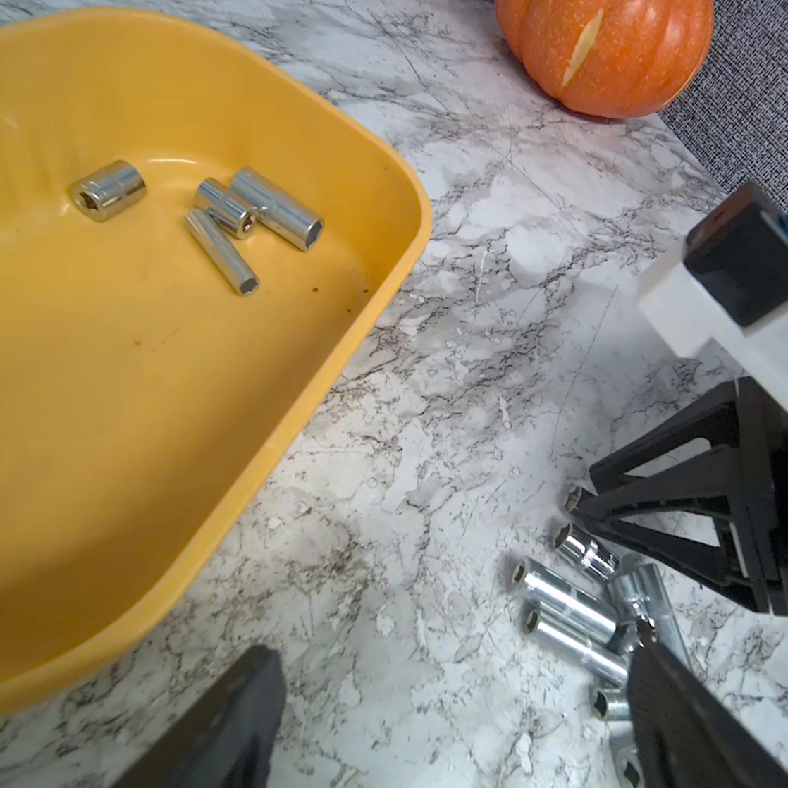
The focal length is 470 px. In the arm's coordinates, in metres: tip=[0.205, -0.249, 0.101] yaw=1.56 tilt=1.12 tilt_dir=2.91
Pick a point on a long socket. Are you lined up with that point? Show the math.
Long socket: pixel (553, 593)
Spot straight below the gripper: (342, 696)
Gap right in the picture ≈ 0.082 m
Gap up in the picture ≈ 0.036 m
Picture right, in the arm's axes = (cos(yaw), sin(yaw)) = (cos(1.56), sin(1.56)) = (0.011, 1.000)
Picture up, in the arm's axes = (-sin(yaw), cos(yaw)) = (-1.000, 0.011)
Move = gap right × picture right + gap up × picture up = 0.082 × (0.011, 1.000) + 0.036 × (-1.000, 0.011) = (-0.035, 0.082) m
New position = tip + move = (0.205, -0.249) + (-0.035, 0.082) = (0.170, -0.167) m
Distance to move = √((-0.035)² + 0.082²) = 0.089 m
Lined up (within 0.02 m)? 0.089 ≥ 0.02, so no
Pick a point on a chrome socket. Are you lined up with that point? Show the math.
Chrome socket: pixel (111, 187)
Spot straight below the gripper: (342, 696)
Gap right in the picture ≈ -0.126 m
Gap up in the picture ≈ 0.171 m
Picture right, in the arm's axes = (cos(yaw), sin(yaw)) = (cos(1.56), sin(1.56)) = (0.011, 1.000)
Picture up, in the arm's axes = (-sin(yaw), cos(yaw)) = (-1.000, 0.011)
Move = gap right × picture right + gap up × picture up = -0.126 × (0.011, 1.000) + 0.171 × (-1.000, 0.011) = (-0.172, -0.124) m
New position = tip + move = (0.205, -0.249) + (-0.172, -0.124) = (0.033, -0.373) m
Distance to move = √((-0.172)² + (-0.124)²) = 0.212 m
Lined up (within 0.02 m)? 0.212 ≥ 0.02, so no
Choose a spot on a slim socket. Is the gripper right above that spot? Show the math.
Slim socket: pixel (219, 249)
Spot straight below the gripper: (342, 696)
Gap right in the picture ≈ -0.080 m
Gap up in the picture ≈ 0.158 m
Picture right, in the arm's axes = (cos(yaw), sin(yaw)) = (cos(1.56), sin(1.56)) = (0.011, 1.000)
Picture up, in the arm's axes = (-sin(yaw), cos(yaw)) = (-1.000, 0.011)
Move = gap right × picture right + gap up × picture up = -0.080 × (0.011, 1.000) + 0.158 × (-1.000, 0.011) = (-0.159, -0.078) m
New position = tip + move = (0.205, -0.249) + (-0.159, -0.078) = (0.046, -0.327) m
Distance to move = √((-0.159)² + (-0.078)²) = 0.177 m
Lined up (within 0.02 m)? 0.177 ≥ 0.02, so no
